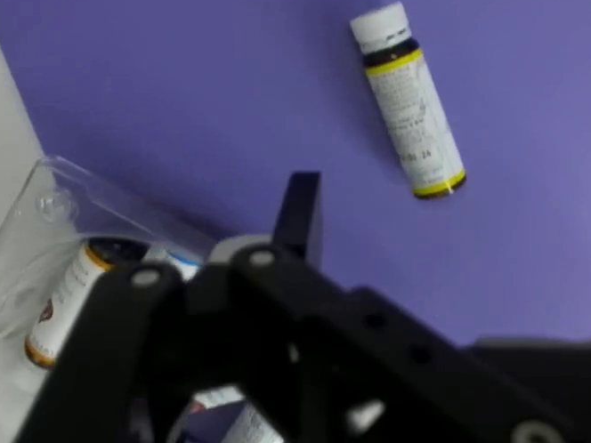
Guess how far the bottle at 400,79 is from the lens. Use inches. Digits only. 9.9
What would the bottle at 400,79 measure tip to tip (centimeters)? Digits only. 7.8
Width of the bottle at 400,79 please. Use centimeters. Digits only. 2.3
